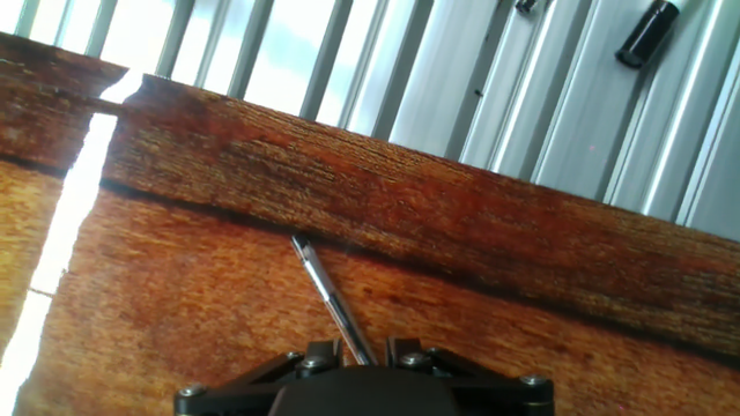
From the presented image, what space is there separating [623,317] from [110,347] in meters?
0.270

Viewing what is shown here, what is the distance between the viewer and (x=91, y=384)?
28.1 centimetres

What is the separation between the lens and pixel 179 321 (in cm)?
27.8

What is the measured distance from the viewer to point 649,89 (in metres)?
0.268

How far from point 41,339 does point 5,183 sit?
8.6cm

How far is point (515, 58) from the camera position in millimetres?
271

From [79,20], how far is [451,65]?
19.8cm

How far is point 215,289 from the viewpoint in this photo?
277 millimetres

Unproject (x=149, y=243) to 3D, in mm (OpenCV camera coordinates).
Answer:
(-119, 21, 278)

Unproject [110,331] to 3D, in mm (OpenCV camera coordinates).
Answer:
(-140, 68, 280)

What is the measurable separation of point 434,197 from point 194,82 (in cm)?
14.0

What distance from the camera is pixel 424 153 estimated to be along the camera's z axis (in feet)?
0.891

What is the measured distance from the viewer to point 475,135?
0.893 ft

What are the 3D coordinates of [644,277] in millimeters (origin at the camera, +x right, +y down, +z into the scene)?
(138, 38, 268)

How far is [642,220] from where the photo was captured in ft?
0.878

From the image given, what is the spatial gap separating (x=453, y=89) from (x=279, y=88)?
9.2cm

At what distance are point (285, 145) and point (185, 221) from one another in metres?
0.067

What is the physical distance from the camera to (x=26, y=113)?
0.913 feet
